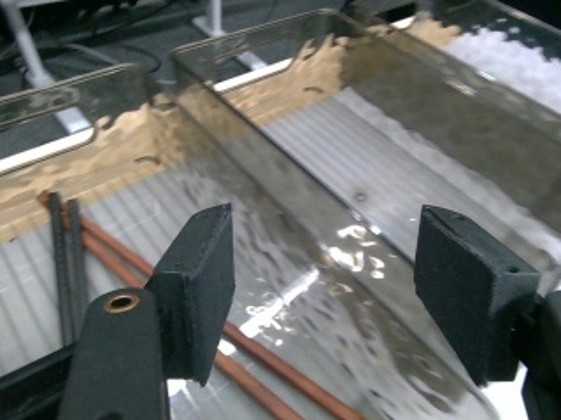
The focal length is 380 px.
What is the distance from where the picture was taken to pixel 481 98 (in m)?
0.256

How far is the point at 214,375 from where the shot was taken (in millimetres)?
195

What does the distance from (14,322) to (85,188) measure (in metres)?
0.095

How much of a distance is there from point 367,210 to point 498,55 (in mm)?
264

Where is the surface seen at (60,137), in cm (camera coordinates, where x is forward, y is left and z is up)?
(23.5, 13.4, 4.4)

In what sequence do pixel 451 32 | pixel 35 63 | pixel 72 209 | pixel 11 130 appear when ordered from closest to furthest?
pixel 11 130 → pixel 72 209 → pixel 451 32 → pixel 35 63

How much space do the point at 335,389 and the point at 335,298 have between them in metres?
0.055

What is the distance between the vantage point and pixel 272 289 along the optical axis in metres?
0.226

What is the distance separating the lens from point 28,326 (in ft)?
0.658

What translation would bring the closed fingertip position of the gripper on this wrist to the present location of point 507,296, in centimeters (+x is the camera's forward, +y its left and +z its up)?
(-4.4, -2.9, -0.9)

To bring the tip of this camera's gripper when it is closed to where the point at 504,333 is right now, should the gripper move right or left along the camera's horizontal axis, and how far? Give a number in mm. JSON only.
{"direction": "right", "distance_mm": 29}

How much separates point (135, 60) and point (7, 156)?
1.465m

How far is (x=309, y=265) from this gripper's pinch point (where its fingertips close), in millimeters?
69

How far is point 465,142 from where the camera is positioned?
11.04 inches

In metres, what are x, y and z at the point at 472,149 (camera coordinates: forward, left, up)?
(0.278, -0.143, 0.045)

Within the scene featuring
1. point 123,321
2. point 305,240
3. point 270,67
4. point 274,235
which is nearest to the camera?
point 123,321

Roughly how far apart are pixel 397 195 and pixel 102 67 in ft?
4.901

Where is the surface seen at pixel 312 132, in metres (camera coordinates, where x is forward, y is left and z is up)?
(0.327, -0.028, 0.067)

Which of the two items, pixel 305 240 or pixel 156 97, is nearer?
pixel 305 240

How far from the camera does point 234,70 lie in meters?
0.295

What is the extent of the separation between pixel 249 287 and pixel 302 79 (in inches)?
8.28

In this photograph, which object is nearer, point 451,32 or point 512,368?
point 512,368

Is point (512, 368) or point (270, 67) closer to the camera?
point (512, 368)

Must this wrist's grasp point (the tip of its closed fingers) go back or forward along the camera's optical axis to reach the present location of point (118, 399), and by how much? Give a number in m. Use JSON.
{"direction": "back", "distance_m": 0.064}

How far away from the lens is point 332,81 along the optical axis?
0.355 meters

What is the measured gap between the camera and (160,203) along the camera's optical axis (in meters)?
0.260

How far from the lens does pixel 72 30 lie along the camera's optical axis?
62.26 inches
